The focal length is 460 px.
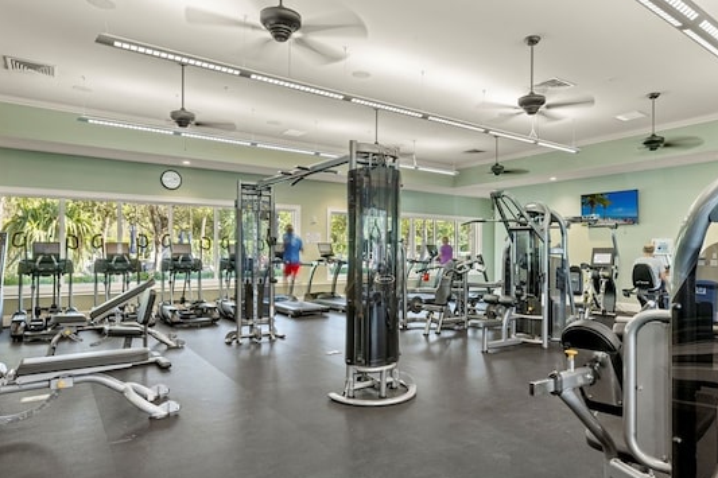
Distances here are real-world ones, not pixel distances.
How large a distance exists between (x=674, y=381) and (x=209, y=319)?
7.85 metres

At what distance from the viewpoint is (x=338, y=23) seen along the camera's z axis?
5143 mm

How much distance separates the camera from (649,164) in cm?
942

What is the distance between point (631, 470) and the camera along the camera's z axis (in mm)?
1765

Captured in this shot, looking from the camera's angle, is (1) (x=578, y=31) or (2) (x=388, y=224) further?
(1) (x=578, y=31)

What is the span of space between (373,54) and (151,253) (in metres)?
6.73

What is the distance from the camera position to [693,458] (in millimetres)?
1271

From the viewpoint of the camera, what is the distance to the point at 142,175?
31.9ft

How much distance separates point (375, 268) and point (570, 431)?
6.56 ft

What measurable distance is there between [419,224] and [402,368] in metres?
9.26

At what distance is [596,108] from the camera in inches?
309

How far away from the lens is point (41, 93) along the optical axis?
7.60m

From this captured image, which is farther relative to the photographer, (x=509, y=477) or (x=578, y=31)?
(x=578, y=31)

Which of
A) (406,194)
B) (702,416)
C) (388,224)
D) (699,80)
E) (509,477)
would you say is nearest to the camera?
(702,416)

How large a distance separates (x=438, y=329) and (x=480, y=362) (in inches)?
69.5

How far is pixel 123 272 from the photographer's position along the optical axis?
8371mm

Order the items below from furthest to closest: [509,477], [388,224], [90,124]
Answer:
[90,124] > [388,224] > [509,477]

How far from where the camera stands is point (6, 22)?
5308 mm

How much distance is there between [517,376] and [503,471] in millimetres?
2193

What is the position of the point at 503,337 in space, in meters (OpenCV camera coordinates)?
(1.96, 1.34, 6.12)

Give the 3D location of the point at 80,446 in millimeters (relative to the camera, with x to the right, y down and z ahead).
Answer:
(-1819, 1361, 3091)

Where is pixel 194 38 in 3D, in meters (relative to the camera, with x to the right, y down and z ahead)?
(-1.91, -2.34, 5.61)
